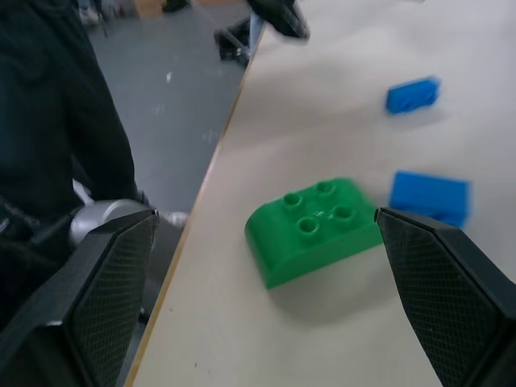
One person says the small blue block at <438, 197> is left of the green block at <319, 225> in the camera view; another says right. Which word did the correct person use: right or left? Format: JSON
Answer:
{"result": "right"}
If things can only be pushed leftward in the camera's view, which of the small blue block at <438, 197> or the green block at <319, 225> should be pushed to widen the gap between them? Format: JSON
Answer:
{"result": "the green block"}
